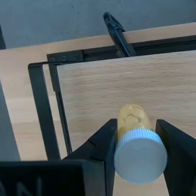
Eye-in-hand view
Prompt: How far should the jaws open to grab the white cap at x=140, y=158? Answer in a sentence.
Response: The white cap at x=140, y=158 has a width of 2.3 cm.

Prompt: how far away is the yellow-orange medicine bottle at x=134, y=116 from the camera in this shot
Answer in a sentence.
Response: Seen from the camera, the yellow-orange medicine bottle at x=134, y=116 lies at a depth of 11.5 cm.

